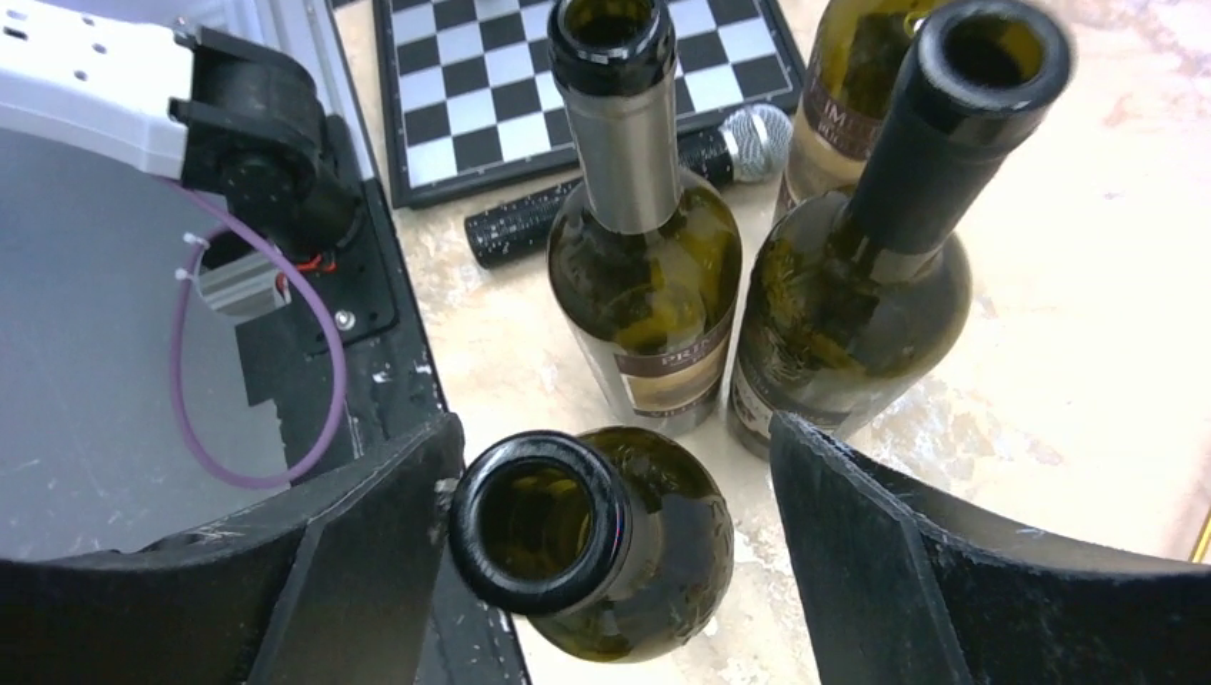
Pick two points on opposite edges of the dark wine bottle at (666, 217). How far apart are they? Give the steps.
True size ≈ 6.2 cm
Edges: (557, 217), (733, 217)
Size in pixels = 733 − 557 = 176 px
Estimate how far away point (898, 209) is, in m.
0.151
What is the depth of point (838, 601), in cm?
10.5
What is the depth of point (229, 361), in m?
0.434
